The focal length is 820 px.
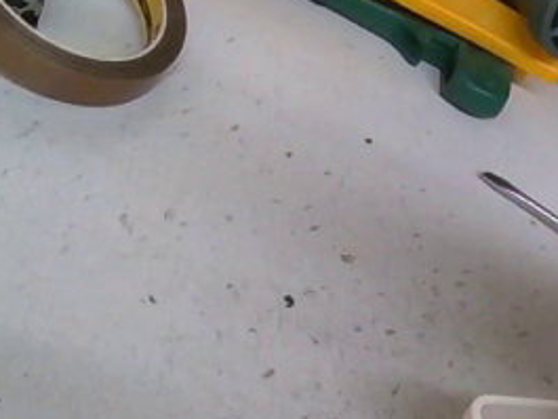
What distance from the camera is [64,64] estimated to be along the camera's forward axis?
1.179 ft

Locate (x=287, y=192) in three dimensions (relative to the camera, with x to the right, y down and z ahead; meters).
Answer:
(0.005, -0.007, 0.391)

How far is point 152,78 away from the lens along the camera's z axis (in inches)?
15.02

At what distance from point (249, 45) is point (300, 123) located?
0.054 meters

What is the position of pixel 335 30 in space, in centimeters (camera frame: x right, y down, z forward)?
(3.4, -10.1, 49.1)

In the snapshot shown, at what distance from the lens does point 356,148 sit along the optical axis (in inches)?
16.93

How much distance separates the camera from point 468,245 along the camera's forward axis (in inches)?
16.23

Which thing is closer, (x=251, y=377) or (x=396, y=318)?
(x=251, y=377)

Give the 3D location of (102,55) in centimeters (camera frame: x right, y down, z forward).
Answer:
(-7.7, -6.7, 40.5)

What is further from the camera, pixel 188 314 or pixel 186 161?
pixel 186 161

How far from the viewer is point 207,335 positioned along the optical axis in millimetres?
323

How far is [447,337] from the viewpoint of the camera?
0.366 m

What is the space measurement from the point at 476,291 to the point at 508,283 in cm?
2.3

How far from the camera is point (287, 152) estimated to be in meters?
0.408

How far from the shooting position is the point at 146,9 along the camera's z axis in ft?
1.386

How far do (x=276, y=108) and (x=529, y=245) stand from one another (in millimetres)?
150

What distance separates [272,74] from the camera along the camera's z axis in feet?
1.455

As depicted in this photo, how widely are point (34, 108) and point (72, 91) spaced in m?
0.017

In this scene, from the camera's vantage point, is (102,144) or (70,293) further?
(102,144)

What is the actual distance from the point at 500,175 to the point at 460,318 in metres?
0.117

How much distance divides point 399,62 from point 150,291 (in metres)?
0.236
